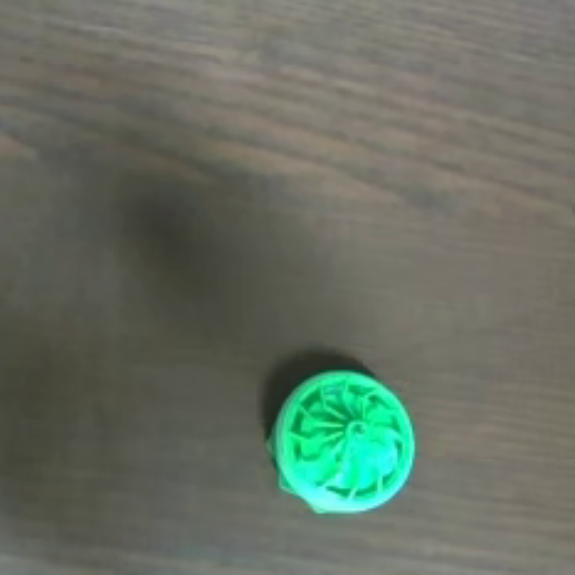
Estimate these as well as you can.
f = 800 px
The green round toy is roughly 52 mm across.
